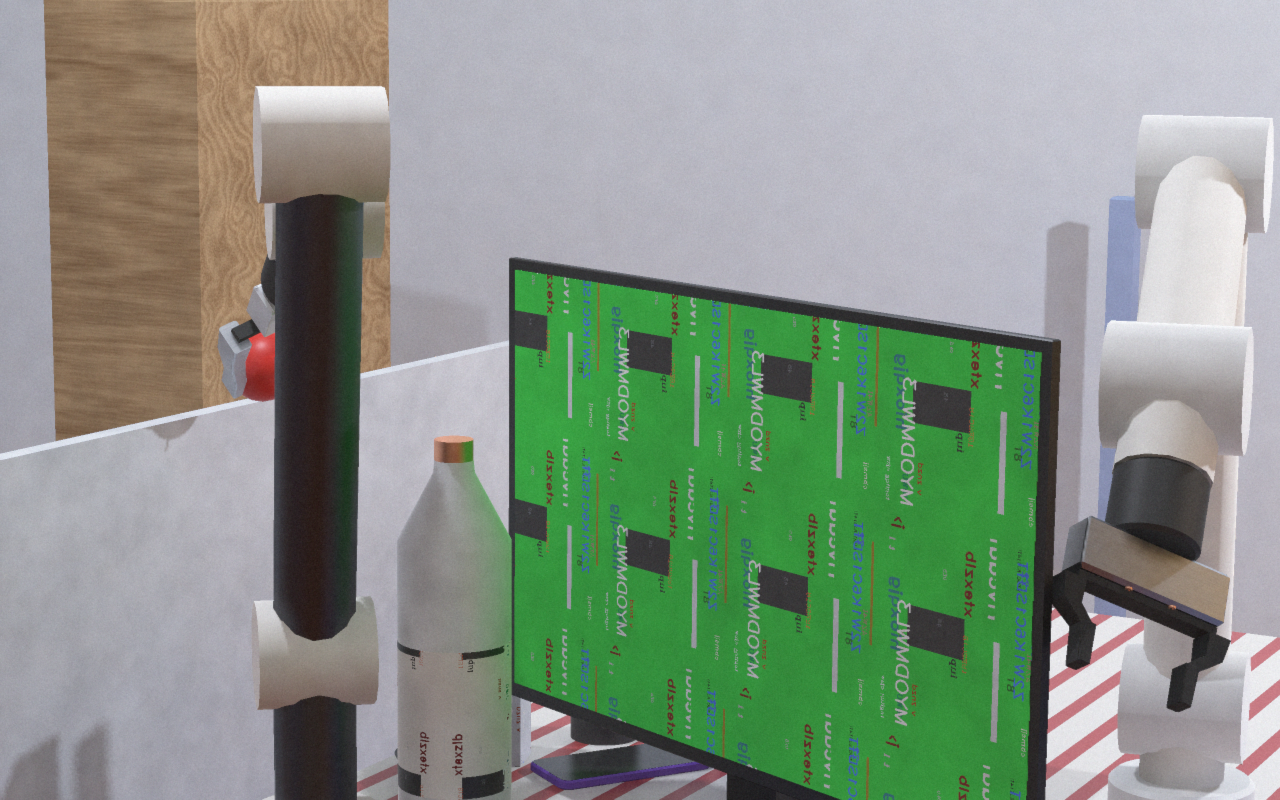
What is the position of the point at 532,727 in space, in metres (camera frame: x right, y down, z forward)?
(-0.095, 0.290, 2.365)

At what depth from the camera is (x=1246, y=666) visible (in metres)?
2.079

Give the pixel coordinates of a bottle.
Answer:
(454, 638)

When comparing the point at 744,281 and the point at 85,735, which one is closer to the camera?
the point at 85,735

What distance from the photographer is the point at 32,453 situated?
2.214m

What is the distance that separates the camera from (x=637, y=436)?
2.024 m

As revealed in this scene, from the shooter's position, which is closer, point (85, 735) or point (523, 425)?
point (523, 425)

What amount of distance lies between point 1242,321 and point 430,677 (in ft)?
2.212

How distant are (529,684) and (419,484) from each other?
1.969 feet

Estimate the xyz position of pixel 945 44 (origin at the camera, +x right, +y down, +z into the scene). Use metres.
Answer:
(0.503, -0.585, 4.389)

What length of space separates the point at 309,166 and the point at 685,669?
0.484 meters

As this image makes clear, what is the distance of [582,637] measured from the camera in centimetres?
210.2

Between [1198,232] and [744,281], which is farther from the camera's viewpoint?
[744,281]

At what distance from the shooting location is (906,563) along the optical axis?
1808 mm

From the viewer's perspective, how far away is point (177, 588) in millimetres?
2398

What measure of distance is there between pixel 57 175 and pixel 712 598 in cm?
162.6

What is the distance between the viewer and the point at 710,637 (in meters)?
1.979

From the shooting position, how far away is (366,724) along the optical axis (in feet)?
8.805
